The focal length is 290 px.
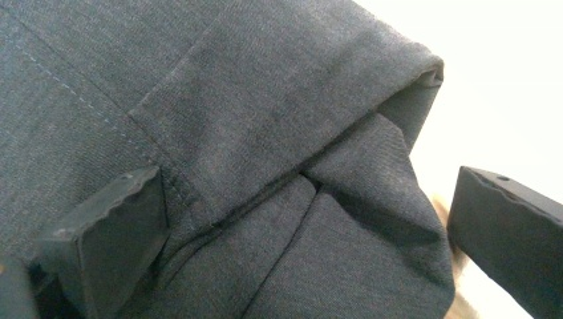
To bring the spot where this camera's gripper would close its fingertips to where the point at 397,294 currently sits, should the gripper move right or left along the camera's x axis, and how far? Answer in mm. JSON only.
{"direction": "right", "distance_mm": 25}

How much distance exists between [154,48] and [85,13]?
0.030 metres

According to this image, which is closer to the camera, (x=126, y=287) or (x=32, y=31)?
(x=126, y=287)

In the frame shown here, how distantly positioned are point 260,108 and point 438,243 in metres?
0.066

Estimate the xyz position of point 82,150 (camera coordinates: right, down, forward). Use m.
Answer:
(-0.063, -0.003, 0.091)

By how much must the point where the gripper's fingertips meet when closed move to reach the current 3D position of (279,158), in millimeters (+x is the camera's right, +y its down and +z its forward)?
(-9, -7, -23)

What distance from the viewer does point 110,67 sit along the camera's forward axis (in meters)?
0.095

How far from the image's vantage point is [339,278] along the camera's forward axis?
0.084 m

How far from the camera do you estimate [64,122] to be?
9.3 cm

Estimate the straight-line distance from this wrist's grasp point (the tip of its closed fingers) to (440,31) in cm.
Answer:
9.3

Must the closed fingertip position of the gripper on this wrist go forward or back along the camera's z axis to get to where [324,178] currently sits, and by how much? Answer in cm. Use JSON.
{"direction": "back", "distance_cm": 2.2}

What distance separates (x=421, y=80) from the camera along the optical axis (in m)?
0.094

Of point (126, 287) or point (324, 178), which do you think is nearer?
point (126, 287)

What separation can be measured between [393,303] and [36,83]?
0.134m

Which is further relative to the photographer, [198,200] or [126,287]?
[198,200]

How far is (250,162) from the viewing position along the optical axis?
0.089 metres

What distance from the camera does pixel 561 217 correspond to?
6.1 centimetres

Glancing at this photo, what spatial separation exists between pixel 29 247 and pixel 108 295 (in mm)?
47

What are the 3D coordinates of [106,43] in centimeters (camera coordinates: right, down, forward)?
(-5.9, -3.9, 9.7)

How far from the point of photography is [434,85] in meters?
0.095

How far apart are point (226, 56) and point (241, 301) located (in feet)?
0.247

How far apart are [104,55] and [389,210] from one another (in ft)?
0.344

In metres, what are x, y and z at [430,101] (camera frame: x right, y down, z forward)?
(0.050, -0.019, 0.095)

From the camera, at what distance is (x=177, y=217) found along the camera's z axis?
8.6 centimetres

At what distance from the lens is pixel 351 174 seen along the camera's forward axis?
0.289ft
